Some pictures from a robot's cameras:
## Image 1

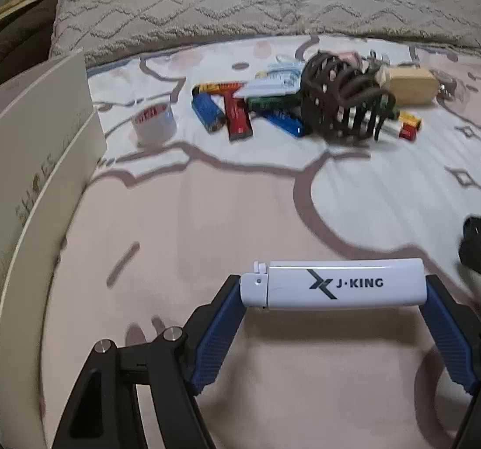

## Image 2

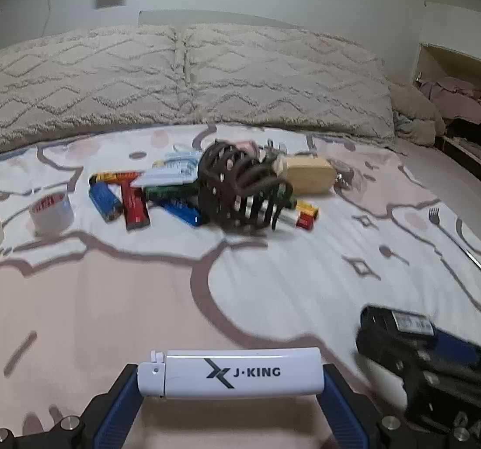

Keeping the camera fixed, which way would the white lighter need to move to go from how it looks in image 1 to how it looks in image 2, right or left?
Left
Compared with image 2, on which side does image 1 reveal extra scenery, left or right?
Left
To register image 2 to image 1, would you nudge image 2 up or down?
Up
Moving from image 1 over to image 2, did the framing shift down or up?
Up
